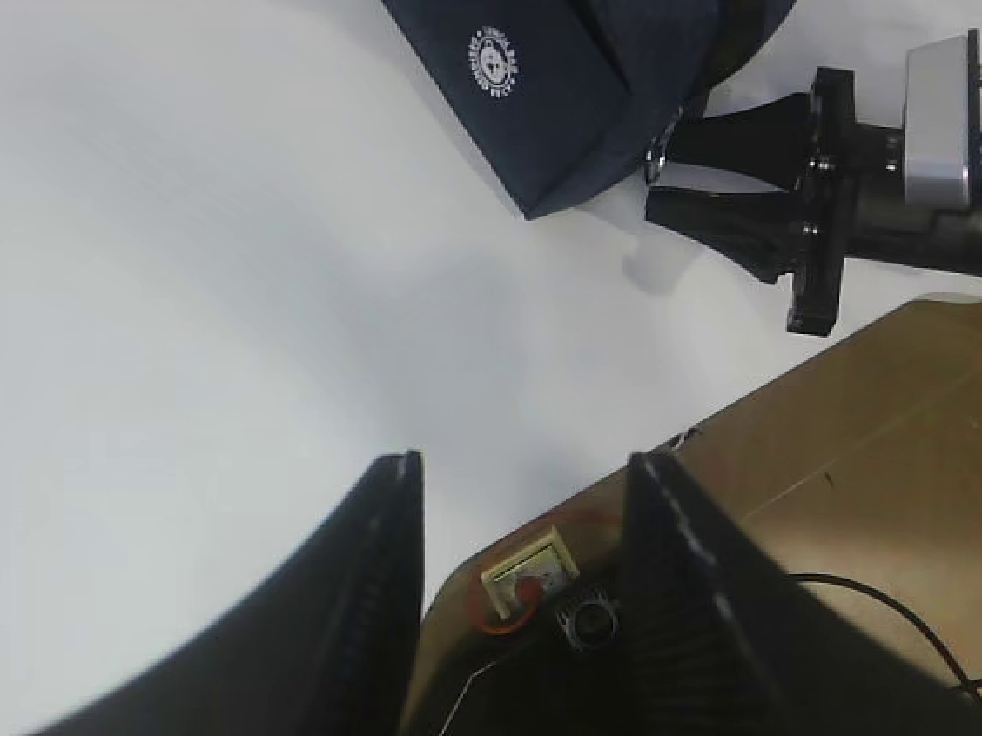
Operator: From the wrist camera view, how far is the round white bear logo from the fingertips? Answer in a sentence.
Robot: The Euclidean distance from the gripper fingertips to the round white bear logo is 34.2 cm.
